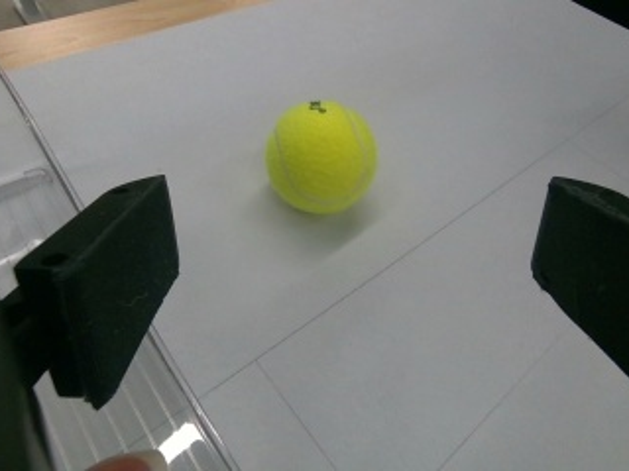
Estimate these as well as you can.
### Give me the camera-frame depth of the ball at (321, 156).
Around 0.23 m.

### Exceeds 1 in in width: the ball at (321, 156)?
Yes.

